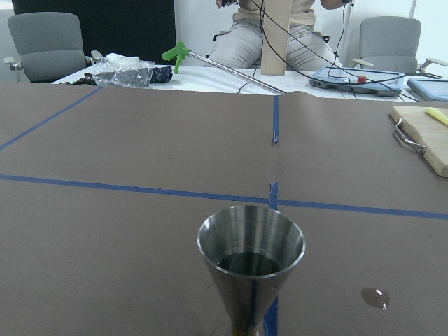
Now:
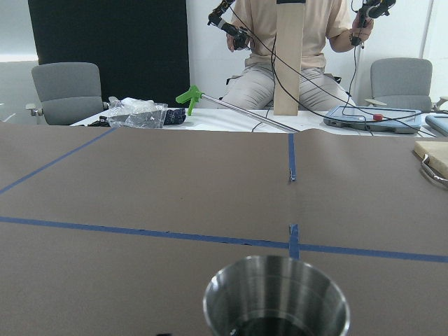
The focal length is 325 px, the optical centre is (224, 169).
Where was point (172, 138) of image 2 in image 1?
[160, 98]
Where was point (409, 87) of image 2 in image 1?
[396, 48]
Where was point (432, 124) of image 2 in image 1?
[414, 87]
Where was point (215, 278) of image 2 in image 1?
[206, 222]
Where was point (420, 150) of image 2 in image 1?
[395, 115]
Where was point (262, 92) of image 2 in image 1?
[250, 50]
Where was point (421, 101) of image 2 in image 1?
[407, 62]
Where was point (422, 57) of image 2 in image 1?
[412, 16]
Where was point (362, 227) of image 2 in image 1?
[334, 185]
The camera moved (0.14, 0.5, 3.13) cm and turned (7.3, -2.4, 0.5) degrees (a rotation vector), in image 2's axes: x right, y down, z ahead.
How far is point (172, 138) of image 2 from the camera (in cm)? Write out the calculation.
In image 1: (160, 98)
Lens distortion: small
Without the rotation = (160, 98) rotated by (-7.3, 2.4, -0.5) degrees = (175, 141)
Parallax in x = 175 − 172 = 3 px, too small to triangulate
Depth ≈ 68.1 cm
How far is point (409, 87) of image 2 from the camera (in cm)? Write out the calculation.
In image 1: (396, 48)
Lens distortion: small
Without the rotation = (396, 48) rotated by (-7.3, 2.4, -0.5) degrees = (406, 90)
Parallax in x = 406 − 409 = -3 px, too small to triangulate
Depth ≈ 224.3 cm
